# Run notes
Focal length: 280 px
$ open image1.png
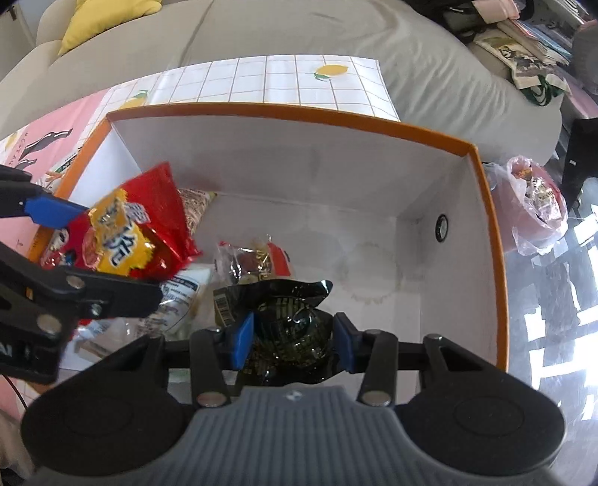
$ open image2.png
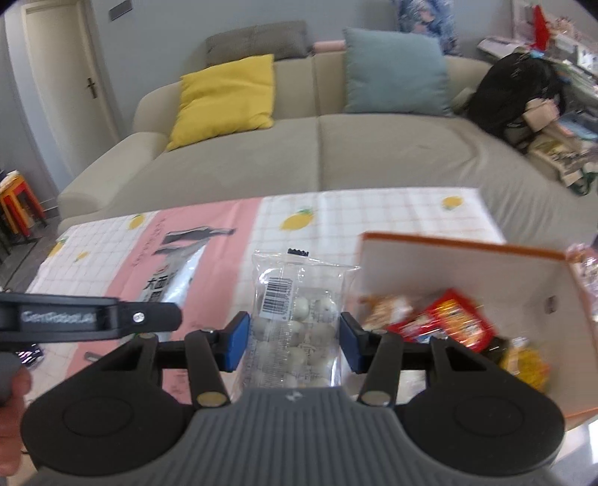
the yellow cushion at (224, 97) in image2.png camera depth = 0.982 metres
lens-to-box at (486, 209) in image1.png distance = 0.145 metres
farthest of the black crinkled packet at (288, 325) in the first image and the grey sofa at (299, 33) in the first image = The grey sofa
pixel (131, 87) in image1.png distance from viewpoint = 0.384 metres
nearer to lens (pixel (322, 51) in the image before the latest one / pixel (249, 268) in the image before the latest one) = Pixel (249, 268) in the image before the latest one
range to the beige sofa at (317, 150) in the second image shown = 0.816 metres
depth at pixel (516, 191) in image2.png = 0.585 metres
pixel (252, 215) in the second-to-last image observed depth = 0.262 metres
